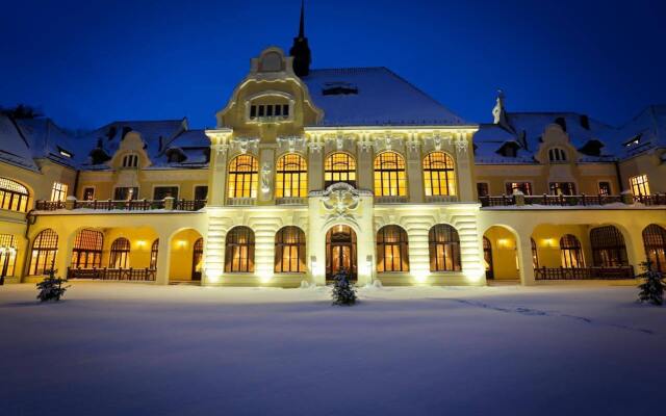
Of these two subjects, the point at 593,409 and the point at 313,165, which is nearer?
the point at 593,409

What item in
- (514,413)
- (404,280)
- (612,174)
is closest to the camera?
(514,413)

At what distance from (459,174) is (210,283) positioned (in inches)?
768

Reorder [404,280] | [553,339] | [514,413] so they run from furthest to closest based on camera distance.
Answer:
[404,280] → [553,339] → [514,413]

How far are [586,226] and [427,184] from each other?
15.5 m

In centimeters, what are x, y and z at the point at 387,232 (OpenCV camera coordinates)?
(391, 175, 2269)

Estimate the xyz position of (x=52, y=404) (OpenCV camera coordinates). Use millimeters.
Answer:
(-3470, 2427, 3918)

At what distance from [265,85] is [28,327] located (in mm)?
21212

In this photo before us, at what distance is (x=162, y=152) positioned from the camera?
3030 centimetres

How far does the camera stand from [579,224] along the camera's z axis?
24906 mm

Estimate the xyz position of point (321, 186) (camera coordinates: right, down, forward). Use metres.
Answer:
(-0.88, -1.57, 23.25)

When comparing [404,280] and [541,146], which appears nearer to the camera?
[404,280]

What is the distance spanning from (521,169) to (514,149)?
2244 mm

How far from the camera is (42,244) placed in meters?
24.8

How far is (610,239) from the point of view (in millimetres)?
25594

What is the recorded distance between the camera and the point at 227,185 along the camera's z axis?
23.8 metres

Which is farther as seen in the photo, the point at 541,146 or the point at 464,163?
the point at 541,146

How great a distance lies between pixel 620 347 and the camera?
6074 millimetres

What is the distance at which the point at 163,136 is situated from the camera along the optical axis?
105 feet

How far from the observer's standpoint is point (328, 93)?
27609 mm

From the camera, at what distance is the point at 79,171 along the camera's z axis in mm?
28984

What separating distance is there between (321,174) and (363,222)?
4.84 meters

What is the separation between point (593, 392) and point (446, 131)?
2177 centimetres
